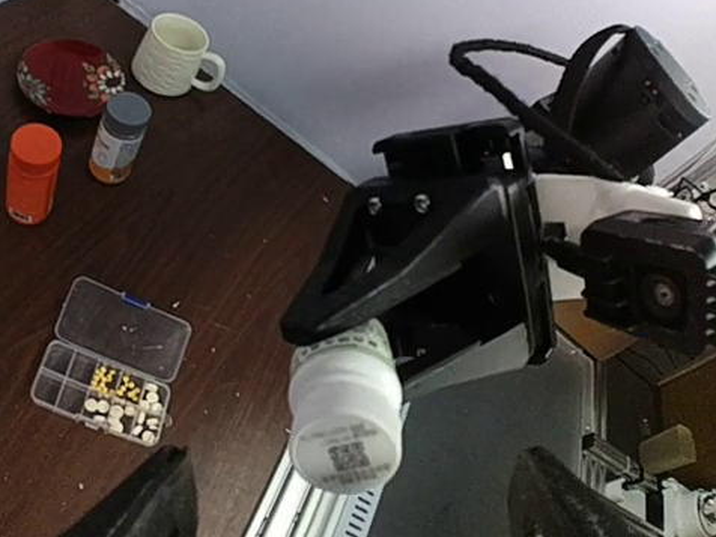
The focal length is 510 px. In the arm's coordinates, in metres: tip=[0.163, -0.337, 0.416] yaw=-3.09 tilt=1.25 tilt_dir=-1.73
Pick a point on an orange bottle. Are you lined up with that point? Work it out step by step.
Orange bottle: pixel (32, 161)
Spot straight below the gripper: (319, 489)
Error right in the image: about -0.172 m
Error up in the image: about 0.285 m
Image right, in the arm's axes = (cos(yaw), sin(yaw)) = (cos(-3.09), sin(-3.09)) = (-0.999, -0.052)
Image up, in the arm's axes = (-sin(yaw), cos(yaw)) = (0.052, -0.999)
Move = error right * image right + error up * image up = -0.172 * (-0.999, -0.052) + 0.285 * (0.052, -0.999) = (0.187, -0.276) m
Target = tip + move = (0.163, -0.337) + (0.187, -0.276) = (0.350, -0.613) m
Length of the move = sqrt(0.187^2 + (-0.276)^2) = 0.333 m
Lined up (within 0.02 m)? 0.333 >= 0.02, so no
